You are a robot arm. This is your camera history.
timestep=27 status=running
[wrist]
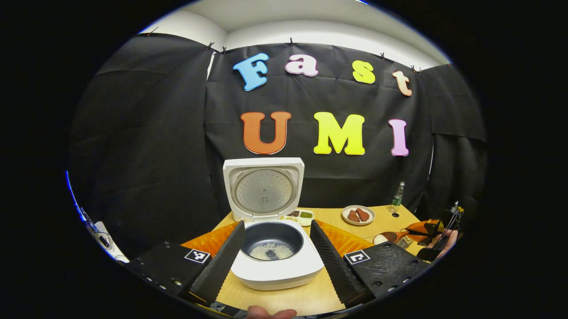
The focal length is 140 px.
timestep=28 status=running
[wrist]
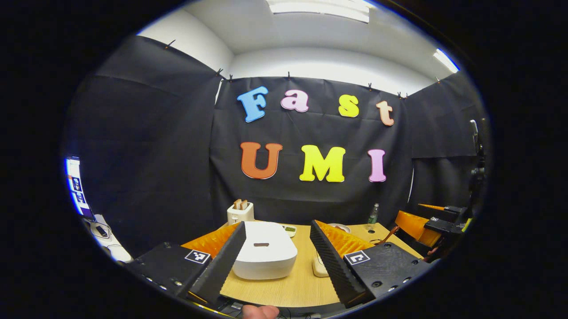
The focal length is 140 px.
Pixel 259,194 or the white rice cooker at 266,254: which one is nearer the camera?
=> white rice cooker at 266,254
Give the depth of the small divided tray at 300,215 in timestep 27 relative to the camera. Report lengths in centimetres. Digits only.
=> 69.0
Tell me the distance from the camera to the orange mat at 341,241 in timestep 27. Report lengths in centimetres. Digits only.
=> 9.4
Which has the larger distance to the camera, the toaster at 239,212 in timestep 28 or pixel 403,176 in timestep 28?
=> pixel 403,176 in timestep 28
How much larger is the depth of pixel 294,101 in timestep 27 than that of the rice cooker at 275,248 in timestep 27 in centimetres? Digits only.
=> 39.0
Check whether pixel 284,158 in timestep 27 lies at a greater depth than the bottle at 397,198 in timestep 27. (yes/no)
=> No
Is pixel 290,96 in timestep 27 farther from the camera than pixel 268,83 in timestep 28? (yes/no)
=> No
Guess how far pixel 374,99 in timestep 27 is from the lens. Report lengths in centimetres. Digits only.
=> 70.3
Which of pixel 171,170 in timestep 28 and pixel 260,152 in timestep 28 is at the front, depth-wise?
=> pixel 171,170 in timestep 28
